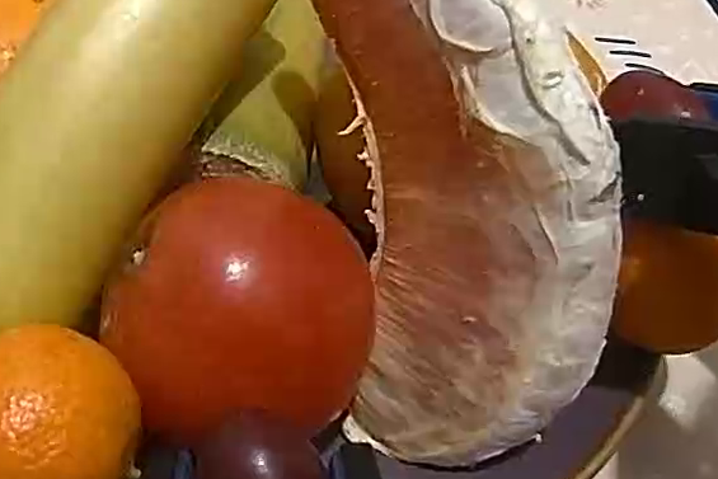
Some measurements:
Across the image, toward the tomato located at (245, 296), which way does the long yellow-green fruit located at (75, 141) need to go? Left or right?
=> right
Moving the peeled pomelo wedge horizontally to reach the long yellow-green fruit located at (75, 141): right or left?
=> left
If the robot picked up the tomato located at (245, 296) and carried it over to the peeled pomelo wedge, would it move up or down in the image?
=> up
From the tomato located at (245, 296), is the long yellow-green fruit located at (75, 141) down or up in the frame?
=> up
